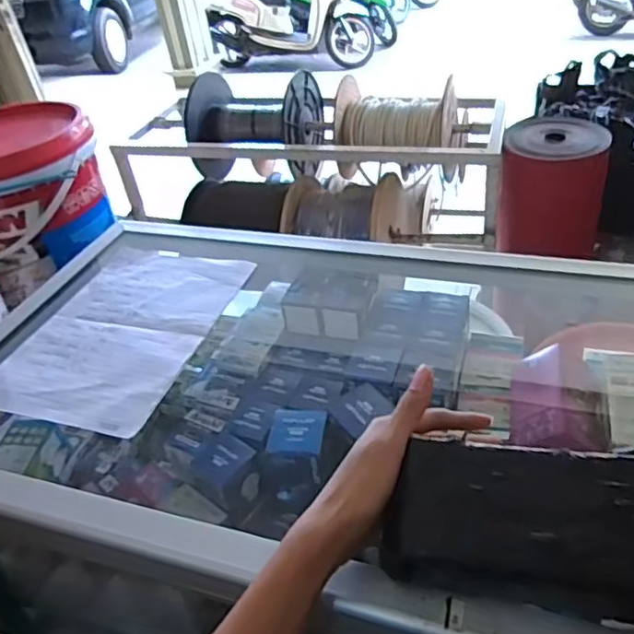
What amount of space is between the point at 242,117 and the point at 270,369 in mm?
1186

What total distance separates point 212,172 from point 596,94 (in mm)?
1223

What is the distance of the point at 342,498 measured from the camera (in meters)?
0.355

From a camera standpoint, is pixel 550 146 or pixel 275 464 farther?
pixel 550 146

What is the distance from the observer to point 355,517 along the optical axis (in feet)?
1.138

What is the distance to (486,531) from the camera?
328 millimetres

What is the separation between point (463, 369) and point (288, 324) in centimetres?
20.4

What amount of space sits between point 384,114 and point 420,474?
1.295 meters

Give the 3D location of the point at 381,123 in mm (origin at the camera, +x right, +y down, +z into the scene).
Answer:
(166, -498, 1495)

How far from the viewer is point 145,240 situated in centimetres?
76.2

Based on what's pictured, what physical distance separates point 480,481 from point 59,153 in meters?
1.040

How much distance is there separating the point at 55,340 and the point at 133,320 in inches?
3.00

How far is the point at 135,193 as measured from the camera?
1764 millimetres

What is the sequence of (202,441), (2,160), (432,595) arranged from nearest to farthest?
(432,595) → (202,441) → (2,160)

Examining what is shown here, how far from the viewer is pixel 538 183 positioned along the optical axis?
1.382 m

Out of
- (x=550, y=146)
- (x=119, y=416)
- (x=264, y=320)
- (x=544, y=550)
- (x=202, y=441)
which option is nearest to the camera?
(x=544, y=550)

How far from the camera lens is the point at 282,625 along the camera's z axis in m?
0.329

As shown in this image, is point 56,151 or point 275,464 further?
point 56,151

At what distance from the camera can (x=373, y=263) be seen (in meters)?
0.692

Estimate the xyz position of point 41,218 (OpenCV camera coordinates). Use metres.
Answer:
(-0.498, -0.180, 1.100)

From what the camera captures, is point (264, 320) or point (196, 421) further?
point (264, 320)

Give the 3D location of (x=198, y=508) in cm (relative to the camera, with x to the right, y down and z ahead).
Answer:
(-10.9, 17.6, 58.0)

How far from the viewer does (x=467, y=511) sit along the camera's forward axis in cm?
33.6
